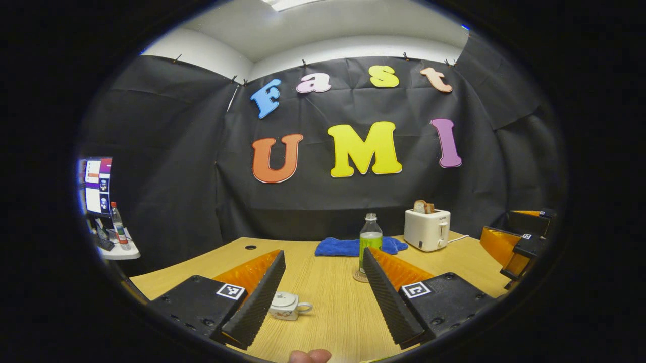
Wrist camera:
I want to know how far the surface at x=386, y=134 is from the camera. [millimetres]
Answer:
The depth is 673 mm.
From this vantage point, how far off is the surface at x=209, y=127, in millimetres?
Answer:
760 mm from the camera.
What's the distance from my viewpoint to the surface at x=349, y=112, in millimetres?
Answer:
Approximately 734 mm.
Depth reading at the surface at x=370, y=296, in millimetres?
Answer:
I'd estimate 267 mm.
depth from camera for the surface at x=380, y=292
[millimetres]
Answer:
82 mm.
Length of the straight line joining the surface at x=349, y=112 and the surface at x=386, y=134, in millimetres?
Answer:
That's roughly 229 mm.
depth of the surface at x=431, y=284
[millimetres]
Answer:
Looks like 59 mm.
